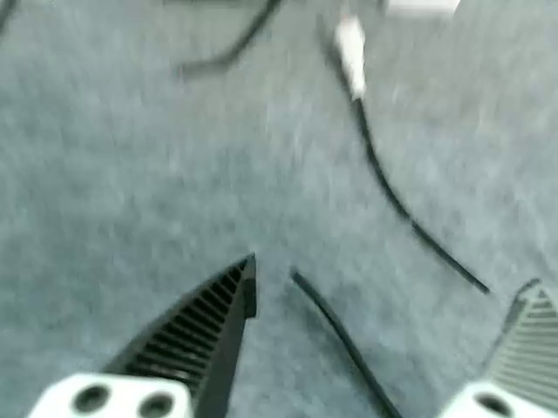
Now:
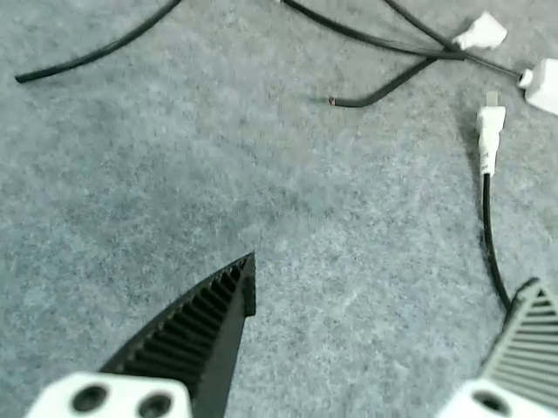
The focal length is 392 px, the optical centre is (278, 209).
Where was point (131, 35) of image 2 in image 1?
out of view
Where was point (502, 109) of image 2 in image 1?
[355, 23]
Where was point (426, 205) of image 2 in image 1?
[309, 144]
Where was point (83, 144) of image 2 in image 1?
out of view
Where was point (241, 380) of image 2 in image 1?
hidden
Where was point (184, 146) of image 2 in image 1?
[56, 162]
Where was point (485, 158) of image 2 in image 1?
[352, 75]
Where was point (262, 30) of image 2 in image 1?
[104, 17]
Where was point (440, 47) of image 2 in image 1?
out of view
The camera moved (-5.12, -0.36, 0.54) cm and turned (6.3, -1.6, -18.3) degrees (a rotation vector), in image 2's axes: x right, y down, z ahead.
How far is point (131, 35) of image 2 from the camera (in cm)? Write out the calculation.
Same point in image 1: out of view, so can't triangulate
Estimated depth ≈ 23.1 cm
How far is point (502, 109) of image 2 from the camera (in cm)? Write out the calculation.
Same point in image 1: (355, 23)
Lens distortion: small
Corrected for the turn = (355, 23) rotated by (-6.3, 1.6, 18.3) degrees = (409, 105)
Shift in x = 409 - 502 = -93 px
Pixels from centre = 409 - 278 = 131 px
Depth = (focal length × move right - pixels from centre × move ahead) / shift = (392 × (-5.12) - 131 × 0.54) / (-93) = (-2007.04 - 70.74) / (-93) = -2077.78 / (-93) = 22.3 cm
